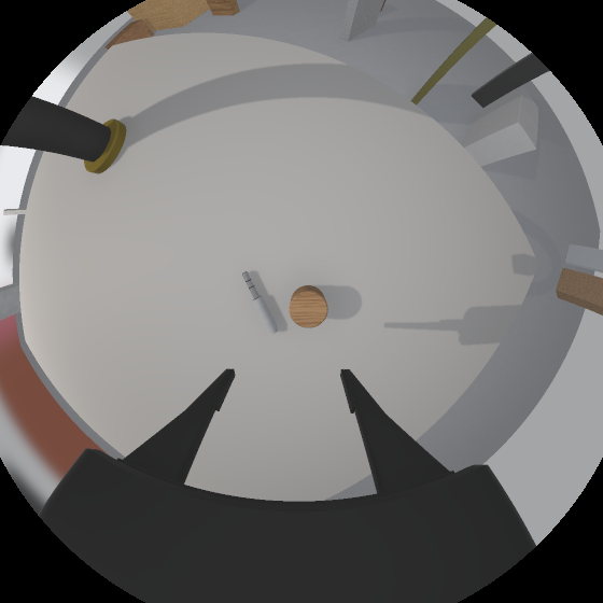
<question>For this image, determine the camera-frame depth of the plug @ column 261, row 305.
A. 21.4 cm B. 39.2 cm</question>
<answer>A</answer>
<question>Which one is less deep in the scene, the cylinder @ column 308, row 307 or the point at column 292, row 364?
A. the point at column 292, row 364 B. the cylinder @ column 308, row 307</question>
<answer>B</answer>
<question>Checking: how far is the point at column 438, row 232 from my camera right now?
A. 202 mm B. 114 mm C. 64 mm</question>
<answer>A</answer>
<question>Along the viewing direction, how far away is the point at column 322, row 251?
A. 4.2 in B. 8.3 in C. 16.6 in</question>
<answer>B</answer>
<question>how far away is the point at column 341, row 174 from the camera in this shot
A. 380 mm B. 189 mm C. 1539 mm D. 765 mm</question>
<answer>B</answer>
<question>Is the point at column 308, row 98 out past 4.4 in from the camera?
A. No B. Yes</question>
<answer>B</answer>
